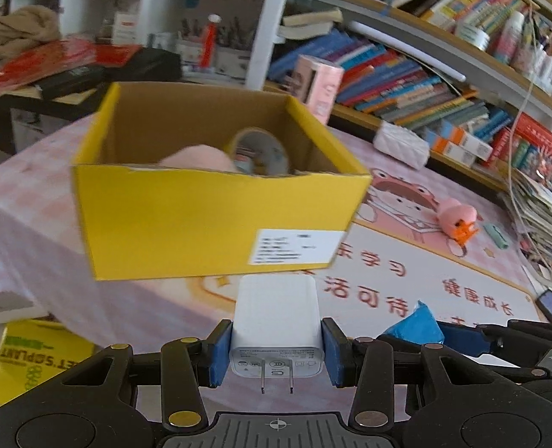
Out of the point at (312, 250) and the point at (506, 213), the one further from the camera is the point at (506, 213).
Between the point at (379, 211) and the point at (436, 347), the one closer to the camera is the point at (436, 347).
The distance between the lens and the point at (310, 175) is 9.5 in.
The point at (309, 25) has a depth from the camera of 25.2 in.
Looking through the camera, the point at (387, 10) is about 21.2 in away.
Going straight from the point at (310, 175) to the point at (312, 250) covers 3.5 in.
